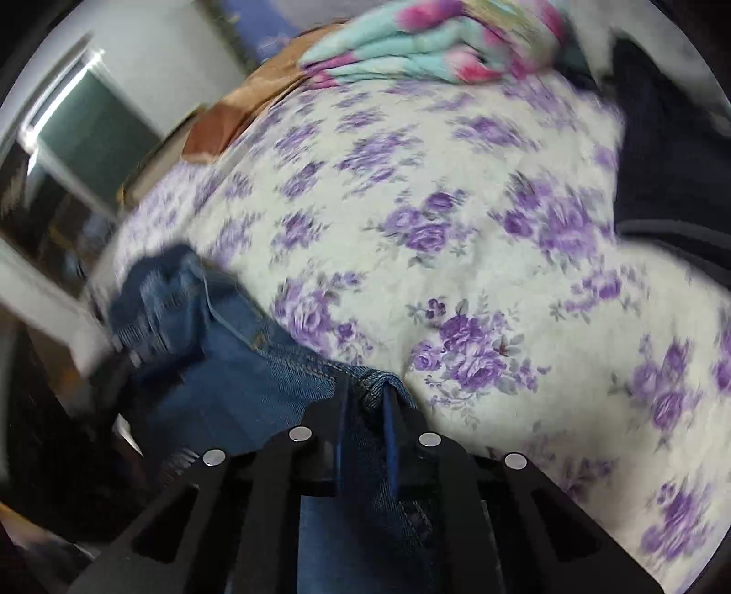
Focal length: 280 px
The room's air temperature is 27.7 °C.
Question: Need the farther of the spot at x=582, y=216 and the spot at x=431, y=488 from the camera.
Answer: the spot at x=582, y=216

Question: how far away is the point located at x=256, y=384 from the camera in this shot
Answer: 134 mm

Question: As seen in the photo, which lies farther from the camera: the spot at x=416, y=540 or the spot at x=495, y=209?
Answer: the spot at x=495, y=209

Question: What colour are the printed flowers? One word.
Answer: Purple

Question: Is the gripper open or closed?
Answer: The gripper is nearly closed, pinching the fabric.

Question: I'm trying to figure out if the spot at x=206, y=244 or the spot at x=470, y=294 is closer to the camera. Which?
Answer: the spot at x=470, y=294

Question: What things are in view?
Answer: Gripper, denim garment, floral bedding, folded fabrics, black item

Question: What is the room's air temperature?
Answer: 27.7 °C

